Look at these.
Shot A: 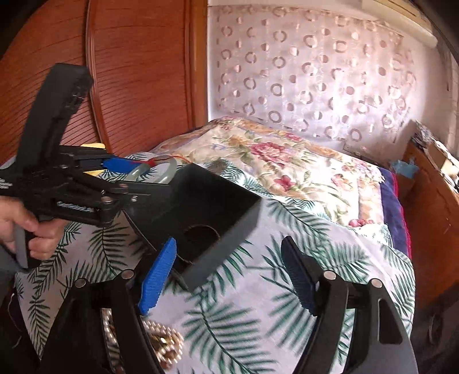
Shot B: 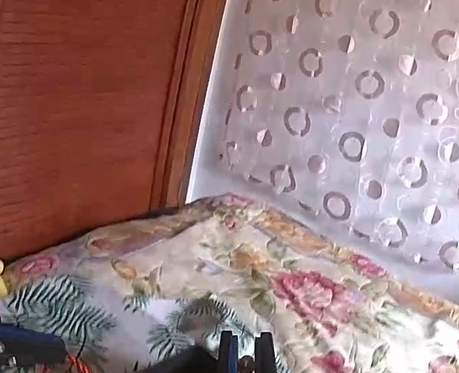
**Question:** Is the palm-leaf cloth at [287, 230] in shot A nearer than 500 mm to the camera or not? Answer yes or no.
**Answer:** yes

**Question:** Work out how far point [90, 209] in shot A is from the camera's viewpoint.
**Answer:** About 90 mm.

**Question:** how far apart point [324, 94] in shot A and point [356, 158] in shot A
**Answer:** Roughly 862 mm.

